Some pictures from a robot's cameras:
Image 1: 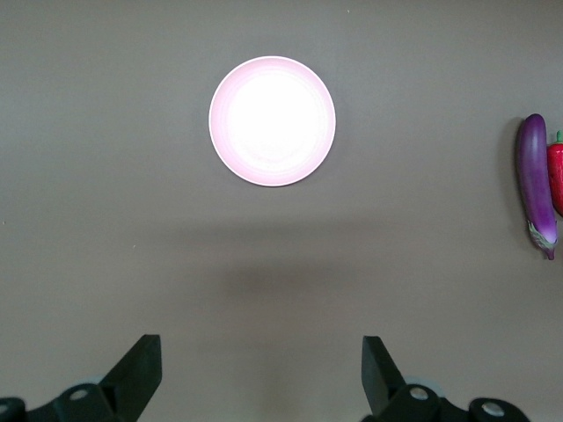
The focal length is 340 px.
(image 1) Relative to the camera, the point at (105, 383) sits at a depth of 11.4 cm.
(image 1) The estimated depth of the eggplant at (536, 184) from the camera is 54.2 cm.
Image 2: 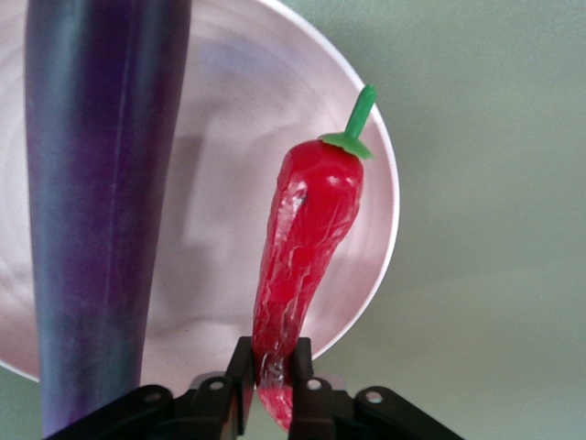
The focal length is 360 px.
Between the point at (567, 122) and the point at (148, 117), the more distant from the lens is the point at (567, 122).
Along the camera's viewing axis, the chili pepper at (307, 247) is 11.2 cm out.
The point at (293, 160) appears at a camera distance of 10.6 cm.
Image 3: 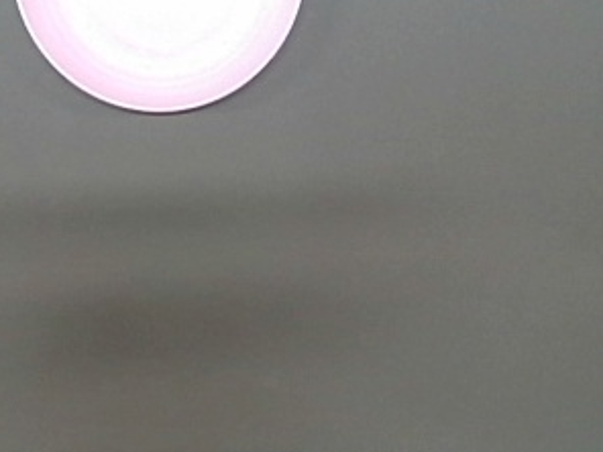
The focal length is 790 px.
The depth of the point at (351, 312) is 61.2 cm.
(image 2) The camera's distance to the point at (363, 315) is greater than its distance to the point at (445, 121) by 4.6 cm.
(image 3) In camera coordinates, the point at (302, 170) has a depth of 58.2 cm.
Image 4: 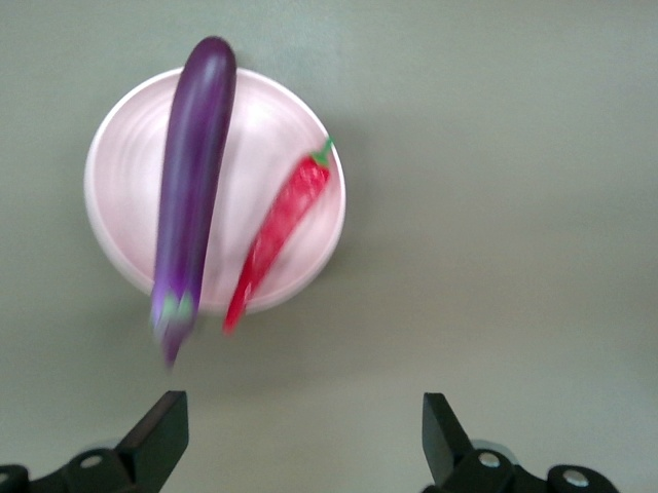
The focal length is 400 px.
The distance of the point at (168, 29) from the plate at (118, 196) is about 13.2 cm.
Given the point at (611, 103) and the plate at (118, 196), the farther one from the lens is the point at (611, 103).
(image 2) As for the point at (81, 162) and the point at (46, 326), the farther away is the point at (46, 326).
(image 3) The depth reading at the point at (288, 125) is 57.3 cm.
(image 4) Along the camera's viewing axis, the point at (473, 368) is 45.2 cm out.
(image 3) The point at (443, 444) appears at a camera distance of 64.8 cm.
